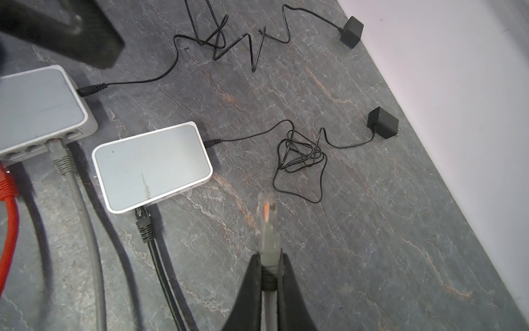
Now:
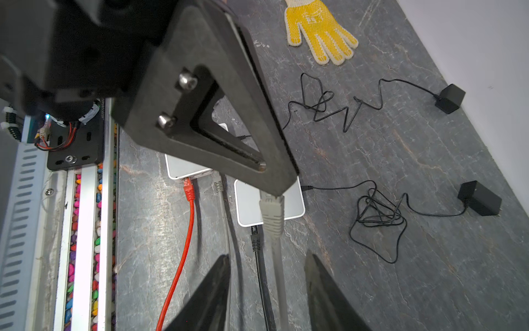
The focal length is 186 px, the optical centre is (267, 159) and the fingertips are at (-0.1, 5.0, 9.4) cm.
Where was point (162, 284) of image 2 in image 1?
out of view
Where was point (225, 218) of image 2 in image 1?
[86, 209]
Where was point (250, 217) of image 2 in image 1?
[130, 198]
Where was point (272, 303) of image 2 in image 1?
[187, 297]
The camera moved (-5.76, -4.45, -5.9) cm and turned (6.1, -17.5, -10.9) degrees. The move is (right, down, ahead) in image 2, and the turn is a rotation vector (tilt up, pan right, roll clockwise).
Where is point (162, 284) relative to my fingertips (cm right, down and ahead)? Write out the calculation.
In image 1: out of view, so can't triangulate
Depth ≈ 25.4 cm
Right of the camera ≈ -14.4 cm
Down from the camera ≈ 16.1 cm
From the fingertips = (right, down, depth) - fingertips = (-14.4, 16.1, 25.4) - (-0.1, 5.0, 9.4) = (-14.3, 11.1, 16.0) cm
Is that point where the fingertips would close? no
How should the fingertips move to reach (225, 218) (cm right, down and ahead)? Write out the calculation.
In image 1: (86, 209)
Lens distortion: small
Without the rotation = (86, 209) rotated by (-6.1, 17.5, 10.9) degrees = (164, 194)
Parallax in x = 164 - 225 = -61 px
Pixels from centre = 164 - 267 = -103 px
Depth = (focal length × move right - pixels from centre × move ahead) / parallax = (186 × (-5.76) - (-103) × (-5.9)) / (-61) = (-1071.36 - 607.7) / (-61) = -1679.06 / (-61) = 27.5 cm
Right of the camera ≈ -6.2 cm
Down from the camera ≈ 8.2 cm
From the fingertips = (right, down, depth) - fingertips = (-6.2, 8.2, 27.5) - (-0.1, 5.0, 9.4) = (-6.1, 3.2, 18.1) cm
Is that point where the fingertips would close? no
